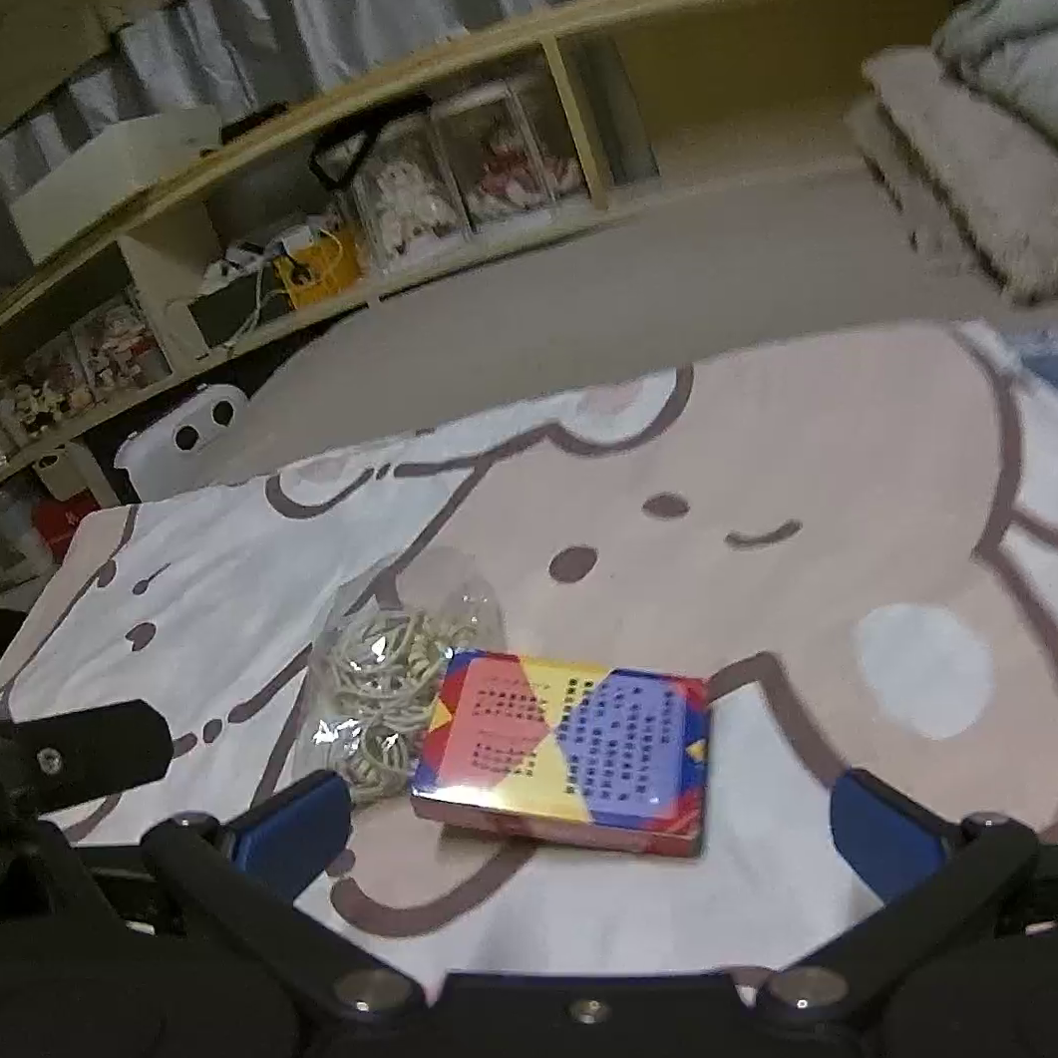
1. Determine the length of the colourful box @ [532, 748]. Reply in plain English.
close to 8.8 centimetres
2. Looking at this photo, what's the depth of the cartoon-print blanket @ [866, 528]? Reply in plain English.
The camera is 29.7 centimetres from the cartoon-print blanket @ [866, 528].
